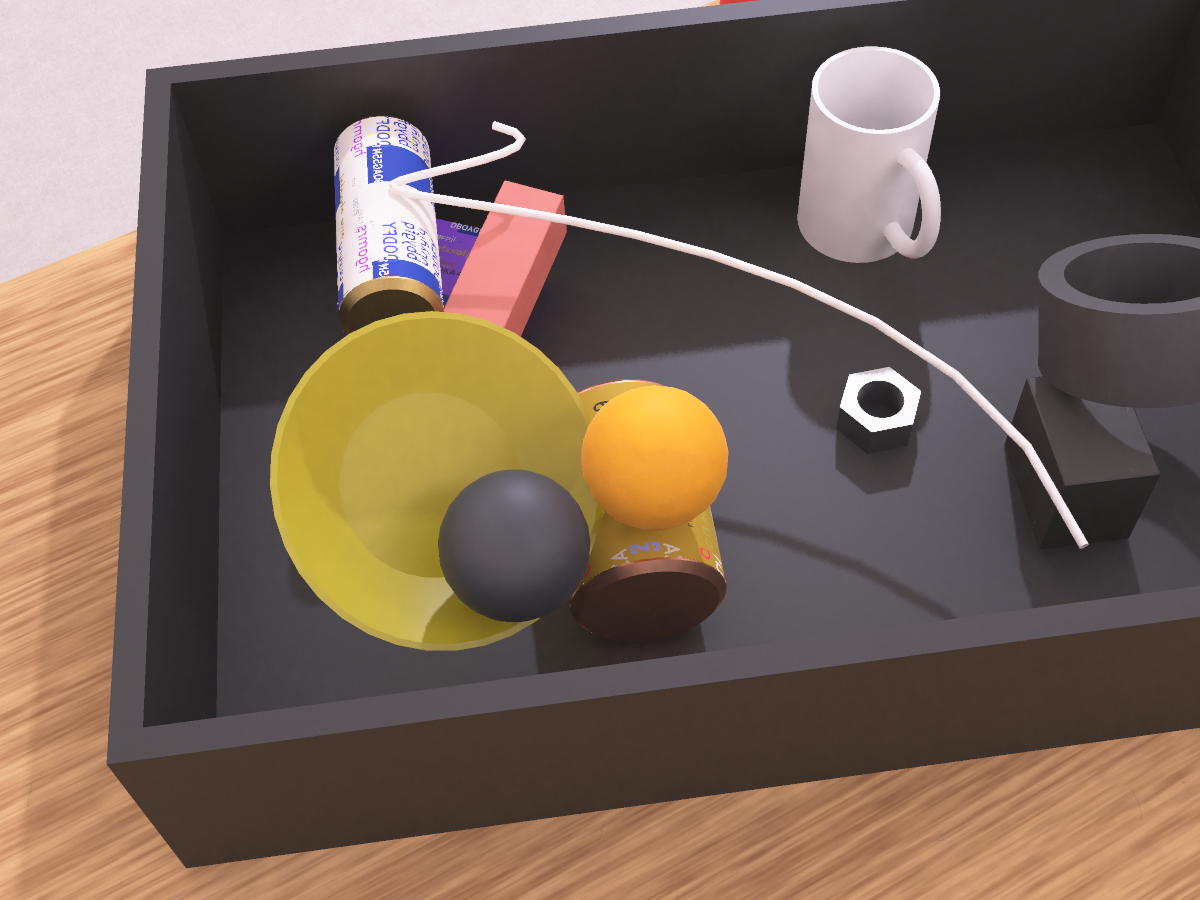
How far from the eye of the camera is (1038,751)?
701 millimetres

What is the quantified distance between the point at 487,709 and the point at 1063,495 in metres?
0.30

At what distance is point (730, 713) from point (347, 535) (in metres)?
0.19

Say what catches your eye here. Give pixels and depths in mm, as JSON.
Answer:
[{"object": "block", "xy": [510, 260], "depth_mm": 793}, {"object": "can", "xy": [383, 224], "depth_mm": 767}]

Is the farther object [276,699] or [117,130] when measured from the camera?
[117,130]

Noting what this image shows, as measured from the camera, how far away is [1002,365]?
32.48 inches

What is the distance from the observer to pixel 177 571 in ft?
2.23

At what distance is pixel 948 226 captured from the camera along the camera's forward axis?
884 mm

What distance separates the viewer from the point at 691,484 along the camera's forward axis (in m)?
0.64

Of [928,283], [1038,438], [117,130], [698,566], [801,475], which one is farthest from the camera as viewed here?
[117,130]

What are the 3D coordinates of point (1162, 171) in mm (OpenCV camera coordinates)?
(337, -167, 903)

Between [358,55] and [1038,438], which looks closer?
[1038,438]

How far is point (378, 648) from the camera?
2.424 ft

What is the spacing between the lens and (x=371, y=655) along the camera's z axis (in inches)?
29.00

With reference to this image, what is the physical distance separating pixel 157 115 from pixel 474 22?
1.48 m

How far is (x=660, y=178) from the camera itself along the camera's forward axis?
0.91 m

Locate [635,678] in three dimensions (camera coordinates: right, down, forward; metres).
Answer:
(0.014, 0.091, 0.597)

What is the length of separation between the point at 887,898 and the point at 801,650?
0.464 ft
